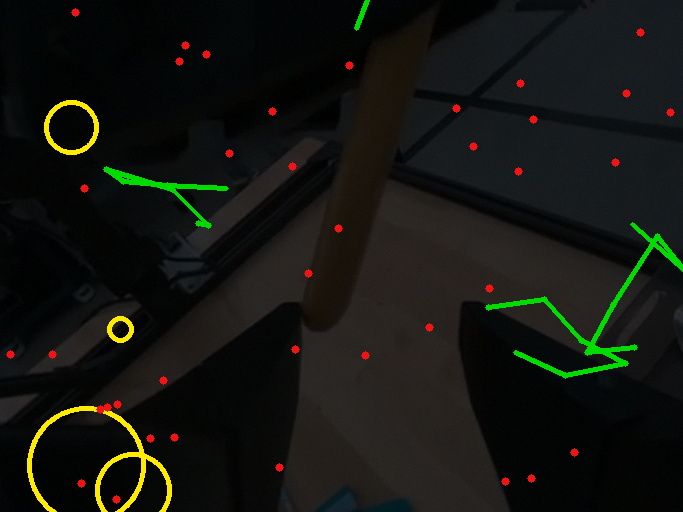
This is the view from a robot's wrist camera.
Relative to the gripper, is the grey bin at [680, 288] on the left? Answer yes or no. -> no
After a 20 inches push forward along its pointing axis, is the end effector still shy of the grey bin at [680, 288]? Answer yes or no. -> no
